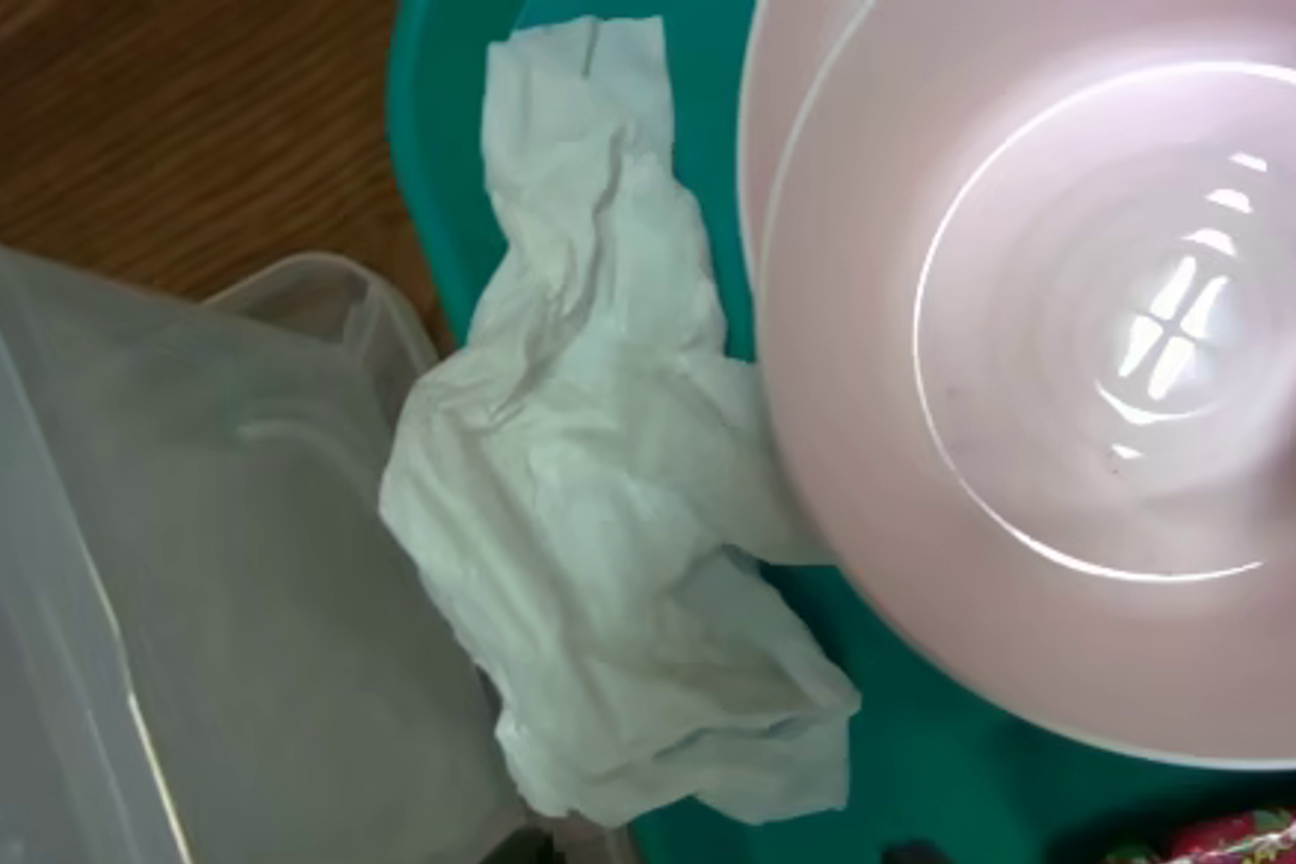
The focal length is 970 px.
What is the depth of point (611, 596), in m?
0.162
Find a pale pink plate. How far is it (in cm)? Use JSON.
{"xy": [1179, 235], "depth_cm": 15.9}
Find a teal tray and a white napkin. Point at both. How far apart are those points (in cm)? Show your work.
Teal tray: at (980, 785), depth ≈ 17.9 cm
White napkin: at (581, 492), depth ≈ 16.4 cm
Offset in the image plane ≈ 9.0 cm
Depth offset = 17.9 - 16.4 = 1.5 cm
Total distance = √(offset in the image plane² + depth offset²) = √(9.0² + 1.5²) = 9.1 cm
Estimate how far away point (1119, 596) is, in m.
0.159
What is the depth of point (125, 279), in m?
0.222
